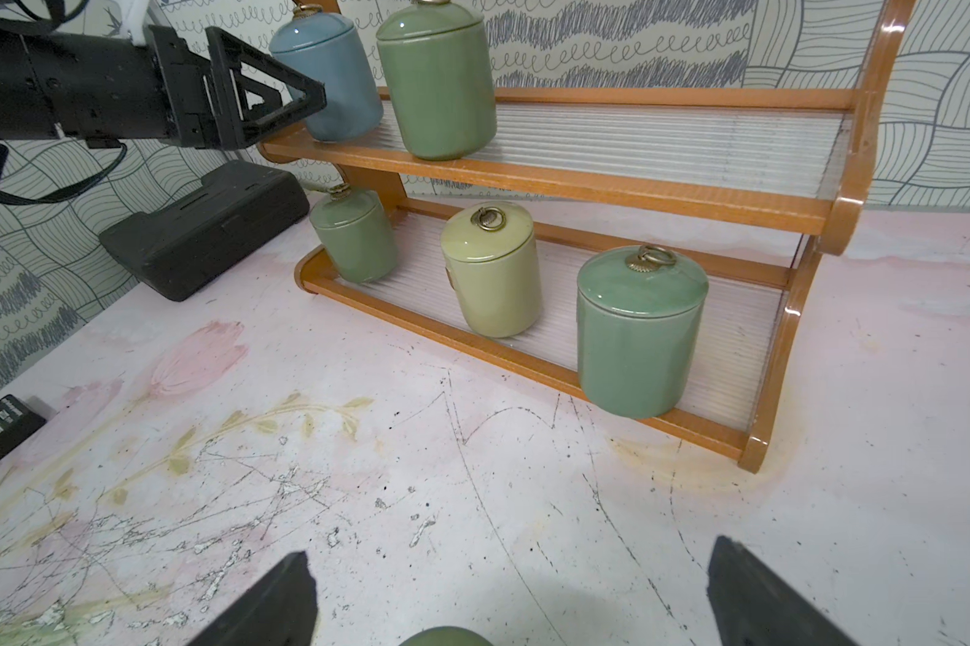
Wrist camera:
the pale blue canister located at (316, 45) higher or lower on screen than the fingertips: higher
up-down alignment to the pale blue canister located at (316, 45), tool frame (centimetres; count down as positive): -13.5
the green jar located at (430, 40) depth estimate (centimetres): 25.5
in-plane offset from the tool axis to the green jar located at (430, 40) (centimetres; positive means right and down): -5.1, -12.6
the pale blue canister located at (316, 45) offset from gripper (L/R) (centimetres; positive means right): -16.0
